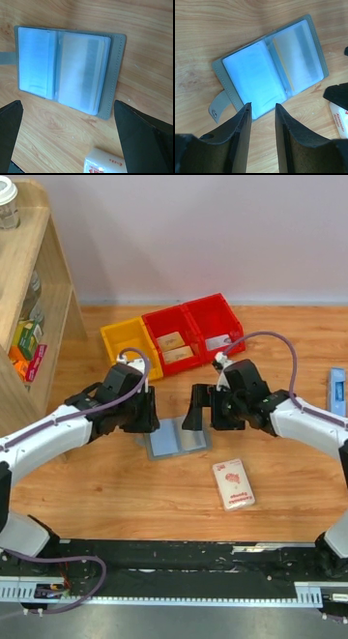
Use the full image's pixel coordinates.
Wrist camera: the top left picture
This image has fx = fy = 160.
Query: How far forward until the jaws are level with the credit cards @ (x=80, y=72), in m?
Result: 0.051 m
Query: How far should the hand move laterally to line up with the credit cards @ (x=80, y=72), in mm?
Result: right: 21 mm
